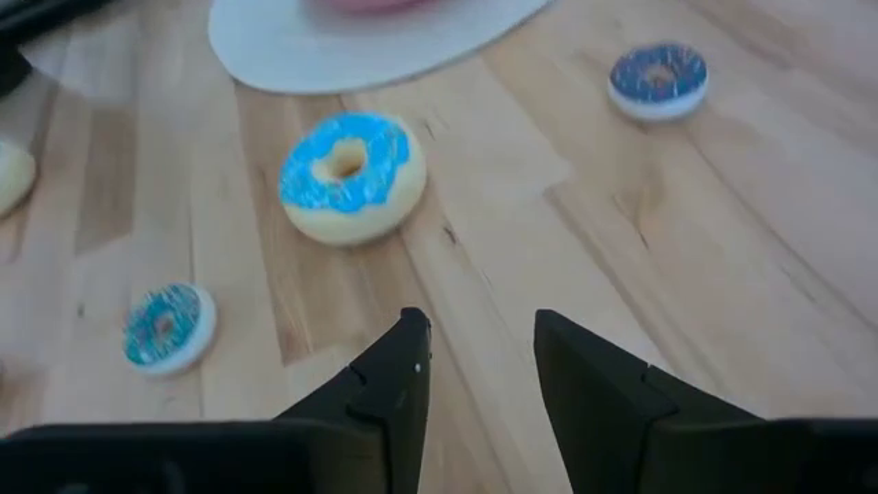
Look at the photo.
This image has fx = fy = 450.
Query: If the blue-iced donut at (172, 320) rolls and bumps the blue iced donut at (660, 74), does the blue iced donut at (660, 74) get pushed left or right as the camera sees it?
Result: right
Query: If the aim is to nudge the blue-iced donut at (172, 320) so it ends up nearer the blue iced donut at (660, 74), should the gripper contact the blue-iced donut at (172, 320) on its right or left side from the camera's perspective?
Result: left
